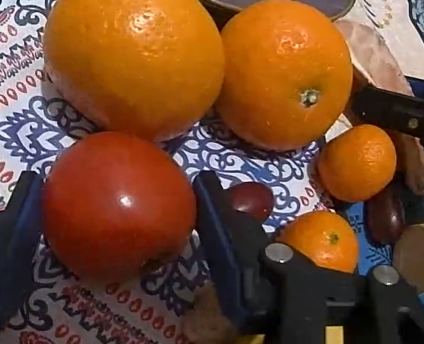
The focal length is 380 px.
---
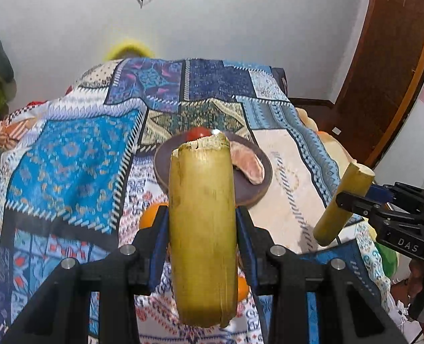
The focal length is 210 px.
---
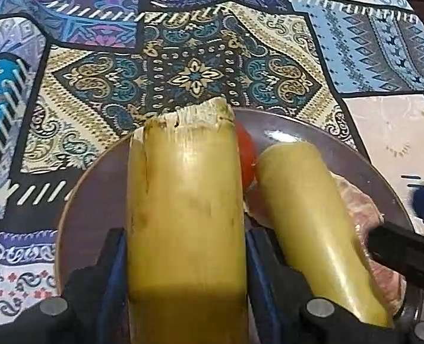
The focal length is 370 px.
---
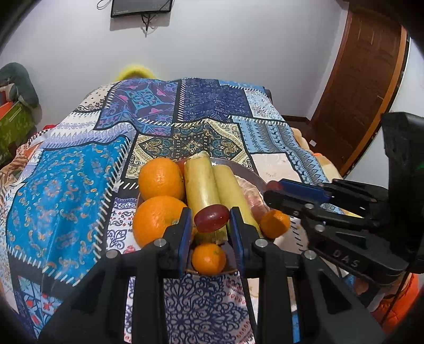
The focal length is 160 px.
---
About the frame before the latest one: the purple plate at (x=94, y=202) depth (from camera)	0.183m.
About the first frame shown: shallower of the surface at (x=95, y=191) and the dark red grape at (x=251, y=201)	The surface at (x=95, y=191).
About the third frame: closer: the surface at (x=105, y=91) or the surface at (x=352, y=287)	The surface at (x=352, y=287).
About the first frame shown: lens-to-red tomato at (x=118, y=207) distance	0.094m.
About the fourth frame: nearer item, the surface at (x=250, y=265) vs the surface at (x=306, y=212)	The surface at (x=250, y=265).
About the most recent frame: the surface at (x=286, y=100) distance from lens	1.593m.
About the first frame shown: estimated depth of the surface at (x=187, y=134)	0.158m.
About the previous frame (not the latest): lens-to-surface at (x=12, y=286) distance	0.154m.
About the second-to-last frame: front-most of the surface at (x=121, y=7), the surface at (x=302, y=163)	The surface at (x=302, y=163).
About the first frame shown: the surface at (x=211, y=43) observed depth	0.117m.
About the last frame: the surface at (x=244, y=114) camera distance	0.426m.
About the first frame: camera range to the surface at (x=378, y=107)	0.173m.
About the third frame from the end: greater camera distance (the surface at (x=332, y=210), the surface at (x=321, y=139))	The surface at (x=321, y=139).
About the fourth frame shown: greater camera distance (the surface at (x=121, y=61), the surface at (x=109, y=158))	The surface at (x=121, y=61).
